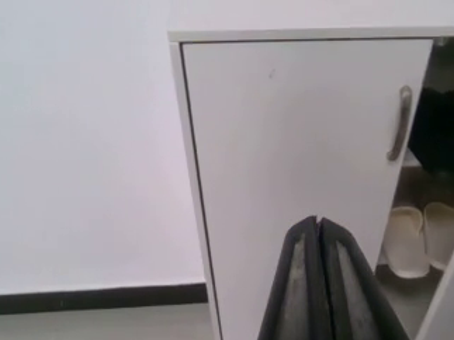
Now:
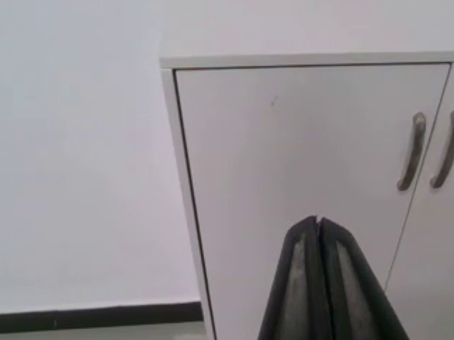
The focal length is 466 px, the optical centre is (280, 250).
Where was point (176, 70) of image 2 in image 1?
[183, 44]
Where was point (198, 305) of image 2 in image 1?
[203, 286]
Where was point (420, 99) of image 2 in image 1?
[404, 72]
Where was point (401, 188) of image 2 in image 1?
[390, 159]
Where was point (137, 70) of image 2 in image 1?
[143, 55]
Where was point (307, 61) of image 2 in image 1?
[301, 36]
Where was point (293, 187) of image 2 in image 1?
[289, 157]
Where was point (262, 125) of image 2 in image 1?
[260, 97]
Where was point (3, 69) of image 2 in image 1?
[17, 54]
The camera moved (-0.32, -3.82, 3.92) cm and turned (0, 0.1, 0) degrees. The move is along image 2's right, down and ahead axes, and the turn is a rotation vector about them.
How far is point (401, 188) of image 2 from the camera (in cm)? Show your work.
In image 1: (390, 159)
Lens distortion: small
Corrected for the turn = (390, 159) rotated by (0, -0.1, 0) degrees = (389, 159)
Parallax in y = 159 − 188 = -29 px
Pixels from centre = 159 − 250 = -91 px
Depth = (focal length × move down − pixels from centre × move ahead) ÷ parallax = (466 × (-3.82) − (-91) × 3.92) ÷ (-29) = (-1780.12 − (-356.72)) ÷ (-29) = -1423.4 ÷ (-29) = 49.1 cm
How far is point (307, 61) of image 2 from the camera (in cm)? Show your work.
In image 1: (301, 36)
Lens distortion: small
Corrected for the turn = (301, 36) rotated by (0, -0.1, 0) degrees = (300, 36)
Parallax in y = 36 − 61 = -25 px
Pixels from centre = 36 − 250 = -214 px
Depth = (focal length × move down − pixels from centre × move ahead) ÷ parallax = (466 × (-3.82) − (-214) × 3.92) ÷ (-25) = (-1780.12 − (-838.88)) ÷ (-25) = -941.24 ÷ (-25) = 37.6 cm
